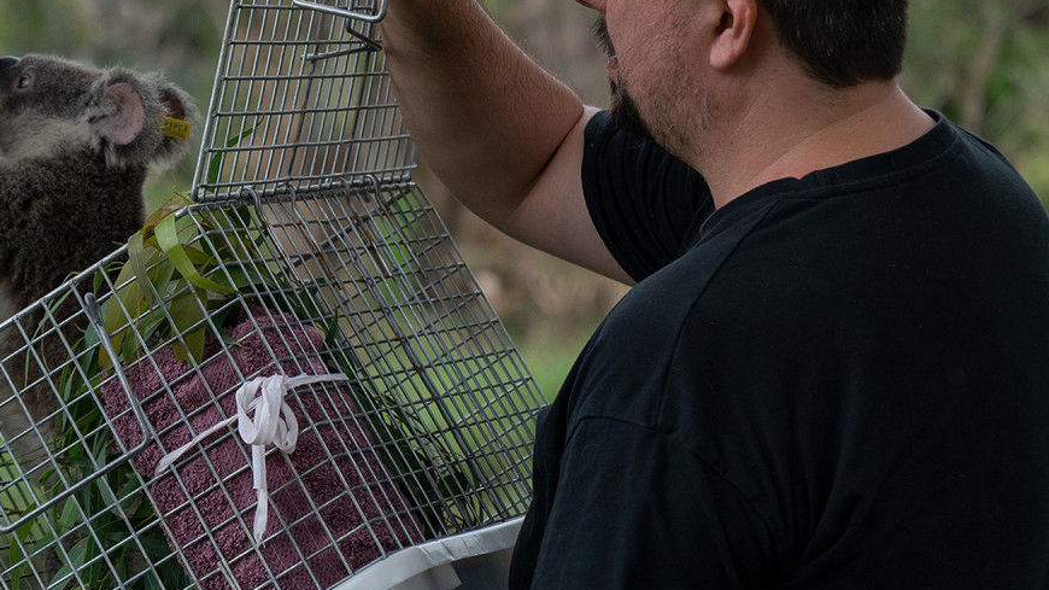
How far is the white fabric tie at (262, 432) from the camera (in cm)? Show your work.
Endpoints: (345, 376), (255, 547)
True size ≈ 14.3 cm
Apparent size = √((345 − 255)² + (547 − 376)²) = 193 px
Focal length ≈ 6430 px
Distance = focal length × true size / apparent size = 6430 × 14.3 / 193 = 476.4 cm
